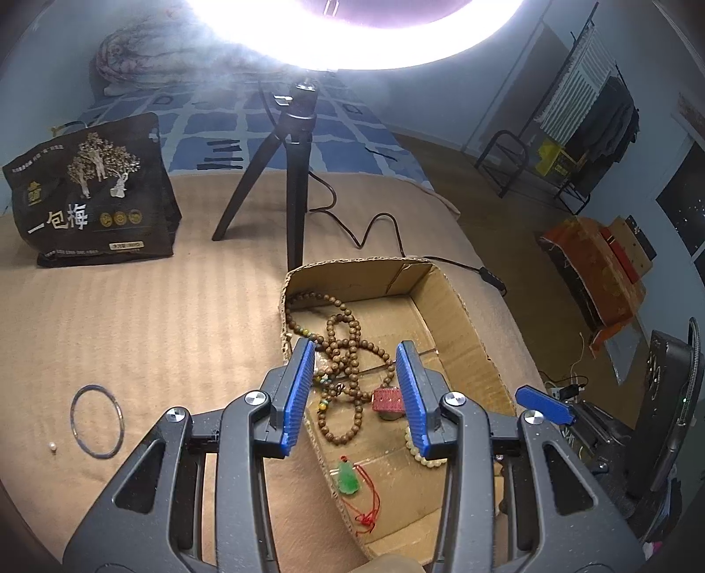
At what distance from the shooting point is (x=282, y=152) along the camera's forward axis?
46.2 centimetres

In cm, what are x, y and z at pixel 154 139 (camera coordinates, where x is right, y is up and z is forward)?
(-17.8, 12.4, 17.2)

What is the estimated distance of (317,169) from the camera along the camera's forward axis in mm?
454

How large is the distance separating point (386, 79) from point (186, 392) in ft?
5.54

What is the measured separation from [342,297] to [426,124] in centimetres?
175.9

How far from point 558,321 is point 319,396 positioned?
1.26 m

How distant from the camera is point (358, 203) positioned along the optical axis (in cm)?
41.1

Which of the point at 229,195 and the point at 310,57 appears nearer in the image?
the point at 310,57

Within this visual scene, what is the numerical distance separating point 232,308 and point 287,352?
10.5cm

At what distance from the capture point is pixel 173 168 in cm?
35.7

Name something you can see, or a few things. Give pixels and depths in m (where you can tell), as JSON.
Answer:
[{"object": "tan blanket", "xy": [153, 329], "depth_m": 0.208}, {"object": "thin metal bangle", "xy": [97, 422]}]

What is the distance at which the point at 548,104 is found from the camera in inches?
42.83

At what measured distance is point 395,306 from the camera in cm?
30.8

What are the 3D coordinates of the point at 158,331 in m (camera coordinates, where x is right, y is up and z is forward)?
(-0.187, -0.052, 0.210)

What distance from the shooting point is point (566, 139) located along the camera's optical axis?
4.379 feet

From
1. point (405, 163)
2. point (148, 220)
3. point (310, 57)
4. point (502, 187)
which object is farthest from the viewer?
point (502, 187)

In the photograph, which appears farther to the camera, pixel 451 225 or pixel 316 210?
pixel 451 225

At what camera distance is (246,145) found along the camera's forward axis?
452mm
